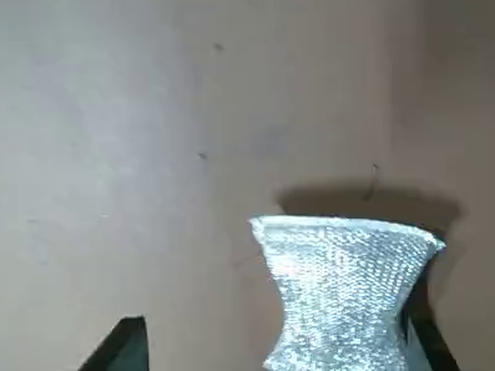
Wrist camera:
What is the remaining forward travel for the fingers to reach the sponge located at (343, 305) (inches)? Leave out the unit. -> 4.3
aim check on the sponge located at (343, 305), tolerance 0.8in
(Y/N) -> N
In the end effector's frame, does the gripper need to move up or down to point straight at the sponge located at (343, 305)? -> down
